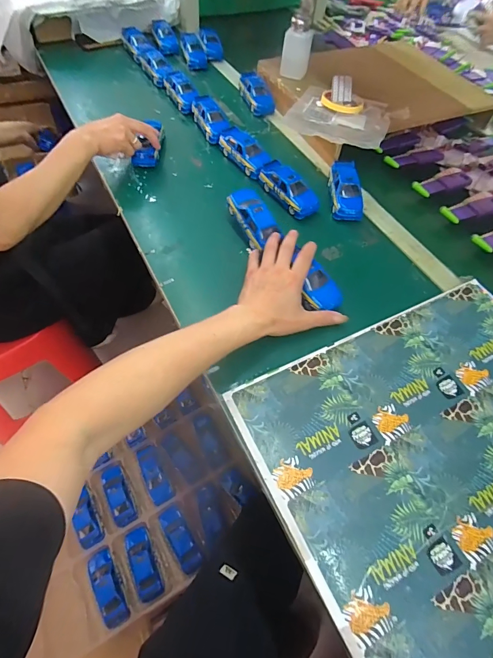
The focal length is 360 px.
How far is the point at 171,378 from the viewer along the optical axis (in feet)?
1.236

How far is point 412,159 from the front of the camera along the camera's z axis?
2.365 feet

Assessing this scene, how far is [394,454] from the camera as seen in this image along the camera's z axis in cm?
42.9

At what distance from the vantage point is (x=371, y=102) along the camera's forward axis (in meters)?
0.730

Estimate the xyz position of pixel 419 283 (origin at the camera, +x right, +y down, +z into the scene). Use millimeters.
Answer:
(277, -72, 572)

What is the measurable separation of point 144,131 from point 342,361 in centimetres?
54.2

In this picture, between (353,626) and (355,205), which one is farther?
(355,205)

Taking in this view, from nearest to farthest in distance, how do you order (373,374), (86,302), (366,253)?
(373,374), (366,253), (86,302)

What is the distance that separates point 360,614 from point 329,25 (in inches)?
56.01

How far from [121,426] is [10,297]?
51.4 centimetres

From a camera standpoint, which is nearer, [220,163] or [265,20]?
[220,163]

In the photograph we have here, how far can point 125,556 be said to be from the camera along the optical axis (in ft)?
2.386

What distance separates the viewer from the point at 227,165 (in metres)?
0.721

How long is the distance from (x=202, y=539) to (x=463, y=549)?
529 mm

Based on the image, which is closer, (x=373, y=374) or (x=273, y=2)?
(x=373, y=374)

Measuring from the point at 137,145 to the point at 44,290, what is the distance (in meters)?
0.341

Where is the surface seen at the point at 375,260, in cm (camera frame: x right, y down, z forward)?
(21.3, -11.3, 59.1)

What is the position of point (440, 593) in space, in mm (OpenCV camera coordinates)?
(195, 265, 359)

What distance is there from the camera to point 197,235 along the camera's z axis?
2.029 feet

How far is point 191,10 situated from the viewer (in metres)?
0.974

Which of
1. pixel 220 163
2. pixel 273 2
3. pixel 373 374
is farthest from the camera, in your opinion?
pixel 273 2

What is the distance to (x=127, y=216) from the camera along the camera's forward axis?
0.625 m

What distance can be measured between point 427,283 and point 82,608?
0.864m
